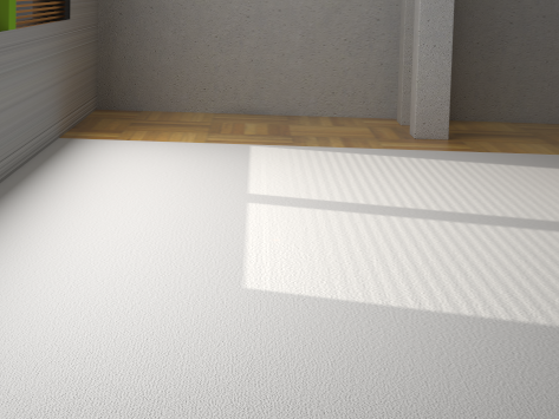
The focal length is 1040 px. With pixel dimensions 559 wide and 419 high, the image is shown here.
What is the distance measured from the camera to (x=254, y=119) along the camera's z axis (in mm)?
6926

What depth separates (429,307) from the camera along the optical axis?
3042 mm

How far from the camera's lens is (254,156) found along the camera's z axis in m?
5.47

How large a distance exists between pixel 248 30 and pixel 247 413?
5110 mm

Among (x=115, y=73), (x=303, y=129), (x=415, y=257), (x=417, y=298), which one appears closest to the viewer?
(x=417, y=298)

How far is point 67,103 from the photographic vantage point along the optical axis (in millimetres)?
6058

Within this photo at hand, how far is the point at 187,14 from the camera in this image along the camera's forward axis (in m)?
7.06

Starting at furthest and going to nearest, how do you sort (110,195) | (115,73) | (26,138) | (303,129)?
(115,73) > (303,129) > (26,138) > (110,195)

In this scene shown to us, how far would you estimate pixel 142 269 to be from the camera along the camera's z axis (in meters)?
3.27

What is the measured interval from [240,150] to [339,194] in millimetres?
1188

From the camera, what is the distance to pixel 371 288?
3.20 metres

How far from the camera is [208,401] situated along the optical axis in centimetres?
230

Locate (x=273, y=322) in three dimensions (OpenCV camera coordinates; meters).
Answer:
(-0.02, 0.30, 2.84)

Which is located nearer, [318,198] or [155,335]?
[155,335]

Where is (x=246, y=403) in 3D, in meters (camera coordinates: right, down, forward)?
(-0.07, 0.41, 2.30)

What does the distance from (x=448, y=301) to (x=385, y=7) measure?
4294mm

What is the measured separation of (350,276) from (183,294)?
1.84ft

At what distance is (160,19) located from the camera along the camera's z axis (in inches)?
278

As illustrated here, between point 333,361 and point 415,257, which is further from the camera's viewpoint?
point 415,257

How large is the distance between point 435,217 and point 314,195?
57 cm

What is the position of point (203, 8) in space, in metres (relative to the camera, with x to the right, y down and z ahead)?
(-0.51, -1.37, 7.05)

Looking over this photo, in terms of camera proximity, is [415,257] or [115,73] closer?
[415,257]

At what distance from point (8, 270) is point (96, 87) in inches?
161
